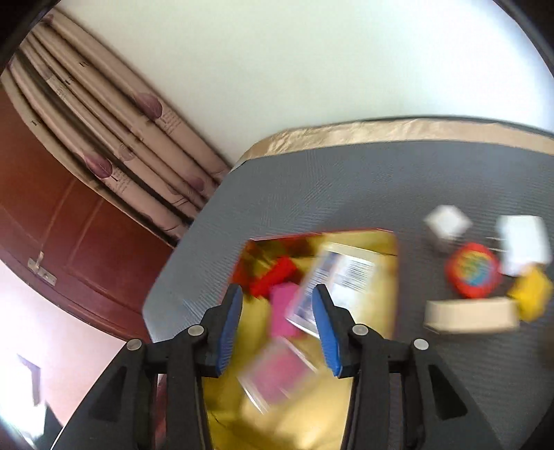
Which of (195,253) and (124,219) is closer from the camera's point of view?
(195,253)

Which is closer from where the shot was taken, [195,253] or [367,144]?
[367,144]

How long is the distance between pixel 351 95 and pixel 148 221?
2.530ft

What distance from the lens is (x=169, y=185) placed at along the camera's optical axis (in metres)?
0.693

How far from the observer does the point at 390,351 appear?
0.210ft

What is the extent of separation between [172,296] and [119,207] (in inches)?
19.31

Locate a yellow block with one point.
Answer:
(532, 294)

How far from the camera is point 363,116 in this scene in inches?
14.58

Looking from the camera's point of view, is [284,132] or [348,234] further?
[284,132]

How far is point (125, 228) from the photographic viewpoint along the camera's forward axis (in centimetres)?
78.6

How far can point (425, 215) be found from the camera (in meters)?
0.195

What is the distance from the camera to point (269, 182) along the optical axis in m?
0.421

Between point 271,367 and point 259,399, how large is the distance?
0.119 feet

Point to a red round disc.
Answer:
[473, 273]

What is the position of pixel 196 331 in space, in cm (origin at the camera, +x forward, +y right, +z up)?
(7.3, -3.2, -3.7)

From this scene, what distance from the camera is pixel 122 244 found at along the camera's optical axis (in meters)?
0.788

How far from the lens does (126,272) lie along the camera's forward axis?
2.676 ft

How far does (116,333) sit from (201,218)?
86.1 cm

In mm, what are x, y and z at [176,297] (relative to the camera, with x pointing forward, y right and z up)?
(369, -196, -119)
